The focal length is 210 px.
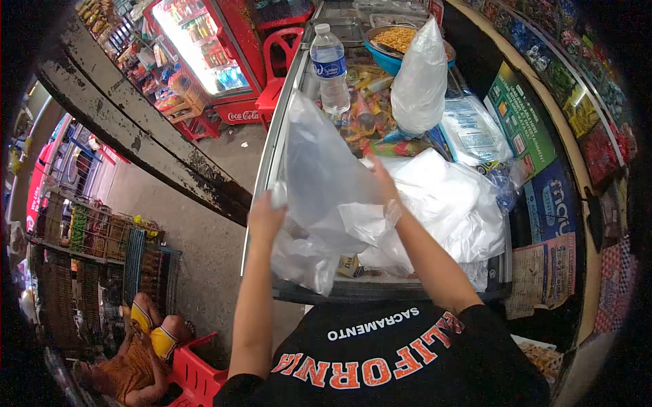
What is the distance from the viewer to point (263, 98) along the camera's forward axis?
134.9 cm

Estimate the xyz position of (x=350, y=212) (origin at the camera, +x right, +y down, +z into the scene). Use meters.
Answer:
(0.032, 0.007, 0.265)

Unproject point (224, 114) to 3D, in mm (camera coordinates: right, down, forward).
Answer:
(-932, -853, 1636)

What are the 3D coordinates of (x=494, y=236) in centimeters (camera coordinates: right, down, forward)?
(36.8, 6.5, 34.3)

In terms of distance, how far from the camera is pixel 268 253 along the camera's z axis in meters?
0.341

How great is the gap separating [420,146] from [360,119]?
0.729 ft

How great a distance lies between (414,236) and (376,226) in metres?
0.076

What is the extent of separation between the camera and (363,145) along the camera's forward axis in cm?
66.0

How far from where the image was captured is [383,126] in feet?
2.173

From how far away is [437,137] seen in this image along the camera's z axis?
18.70 inches

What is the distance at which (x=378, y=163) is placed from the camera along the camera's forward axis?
0.386 metres

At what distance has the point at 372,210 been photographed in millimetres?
270

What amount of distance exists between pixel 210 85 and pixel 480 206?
1.899 meters

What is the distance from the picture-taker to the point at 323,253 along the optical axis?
0.387m

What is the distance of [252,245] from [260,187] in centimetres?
20.5

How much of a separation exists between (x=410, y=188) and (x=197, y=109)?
1674 millimetres

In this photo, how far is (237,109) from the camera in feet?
5.195
